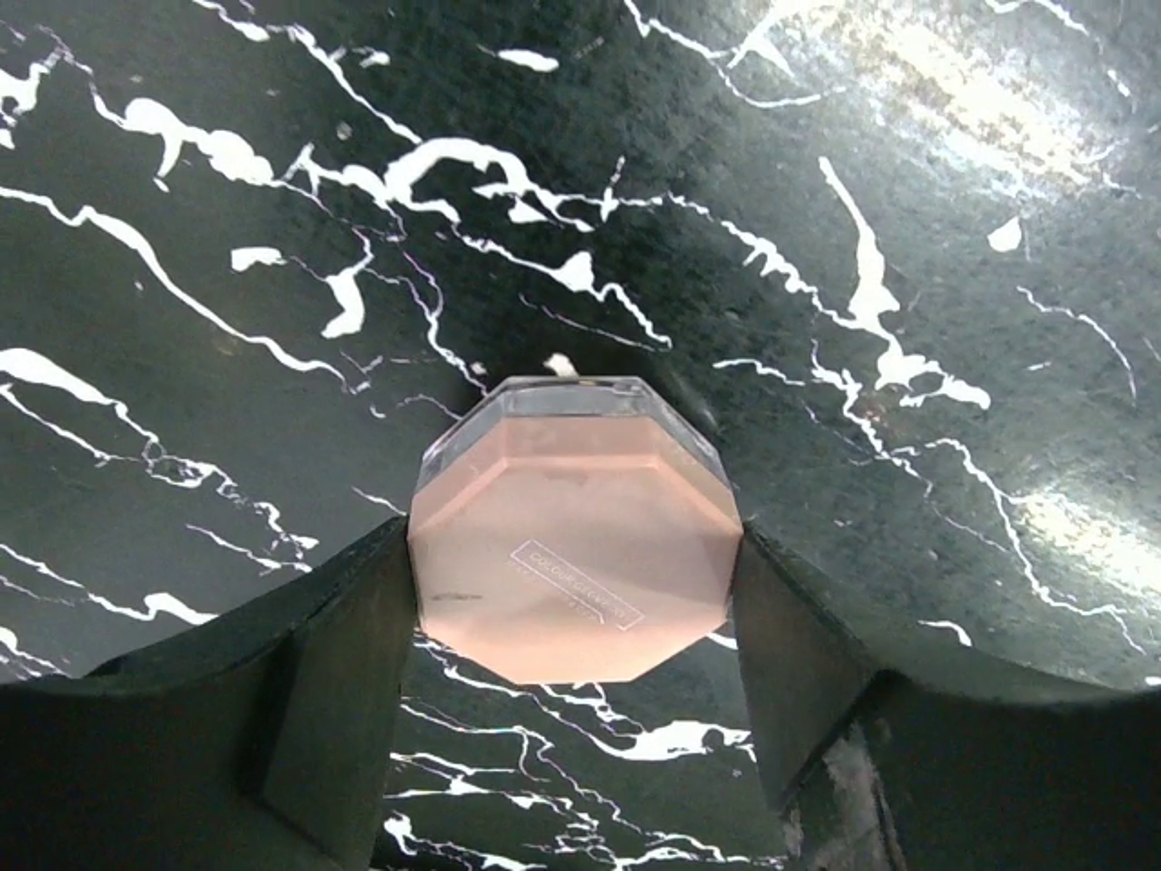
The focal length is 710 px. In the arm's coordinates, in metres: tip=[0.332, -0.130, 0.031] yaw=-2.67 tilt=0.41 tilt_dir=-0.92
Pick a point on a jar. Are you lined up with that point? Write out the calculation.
Jar: at (572, 545)
Going straight down, the gripper lands at: (574, 533)
Error right in the image ≈ 0.001 m
Error up in the image ≈ 0.009 m
Image right, in the arm's axes = (cos(yaw), sin(yaw)) = (cos(-2.67), sin(-2.67)) = (-0.891, -0.454)
Image up, in the arm's axes = (-sin(yaw), cos(yaw)) = (0.454, -0.891)
Move = error right × image right + error up × image up = 0.001 × (-0.891, -0.454) + 0.009 × (0.454, -0.891) = (0.003, -0.008) m
Goal = tip + move = (0.332, -0.130) + (0.003, -0.008) = (0.335, -0.138) m
Distance to move = √(0.003² + (-0.008)²) = 0.009 m
Lined up (within 0.02 m)? 0.009 < 0.02, so yes
